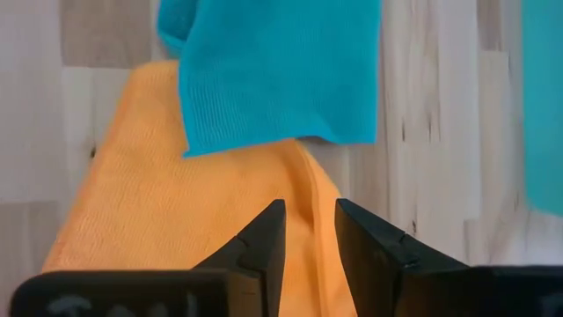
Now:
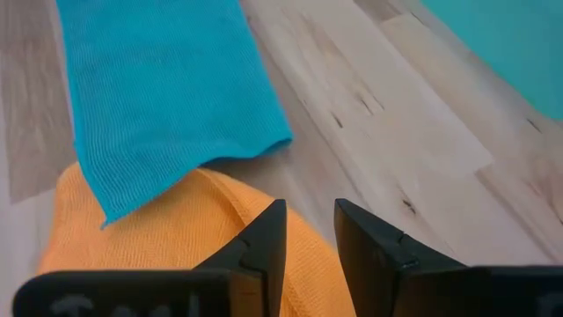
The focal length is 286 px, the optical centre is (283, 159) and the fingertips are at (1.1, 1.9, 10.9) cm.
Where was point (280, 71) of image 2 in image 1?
[383, 54]
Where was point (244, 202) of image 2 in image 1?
[318, 186]
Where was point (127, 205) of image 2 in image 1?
[214, 144]
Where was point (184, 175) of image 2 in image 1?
[277, 140]
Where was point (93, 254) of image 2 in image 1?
[159, 167]
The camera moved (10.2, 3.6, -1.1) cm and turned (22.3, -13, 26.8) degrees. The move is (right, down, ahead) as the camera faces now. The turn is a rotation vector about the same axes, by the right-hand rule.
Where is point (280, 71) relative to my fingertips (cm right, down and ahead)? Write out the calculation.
Same point in image 1: (383, 54)
Lens distortion: small
With the camera's turn undone = (383, 54) rotated by (-22.3, 13, -26.8) degrees = (413, 114)
Disparity in x = 413 − 280 = 133 px
Pixels from centre = 413 − 283 = 130 px
Depth = (focal length × move right − pixels from centre × move ahead) / disparity = (286 × 10.2 − 130 × (-1.1)) / 133 = (2917.2 − (-143)) / 133 = 3060.2 / 133 = 23.0 cm
Right of the camera = (x − centre x) × depth / focal length = (280 − 283) × 23.0 / 286 = -0.2 cm
Down from the camera = (y − centre y) × depth / focal length = (71 − 159) × 23.0 / 286 = -7.1 cm
From the fingertips = (right, down, depth) − fingertips = (-0.2, -7.1, 23.0) − (1.1, 1.9, 10.9) = (-1.3, -9.0, 12.1) cm
Is that point where the fingertips would close? no
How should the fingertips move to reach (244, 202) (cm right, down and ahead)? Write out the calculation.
Same point in image 1: (318, 186)
Lens distortion: small
With the camera's turn undone = (318, 186) rotated by (-22.3, 13, -26.8) degrees = (432, 270)
Disparity in x = 432 − 244 = 188 px
Pixels from centre = 432 − 283 = 149 px
Depth = (focal length × move right − pixels from centre × move ahead) / disparity = (286 × 10.2 − 149 × (-1.1)) / 188 = (2917.2 − (-163.9)) / 188 = 3081.1 / 188 = 16.4 cm
Right of the camera = (x − centre x) × depth / focal length = (244 − 283) × 16.4 / 286 = -2.2 cm
Down from the camera = (y − centre y) × depth / focal length = (202 − 159) × 16.4 / 286 = 2.5 cm
From the fingertips = (right, down, depth) − fingertips = (-2.2, 2.5, 16.4) − (1.1, 1.9, 10.9) = (-3.3, 0.6, 5.5) cm
Is that point where the fingertips would close? no
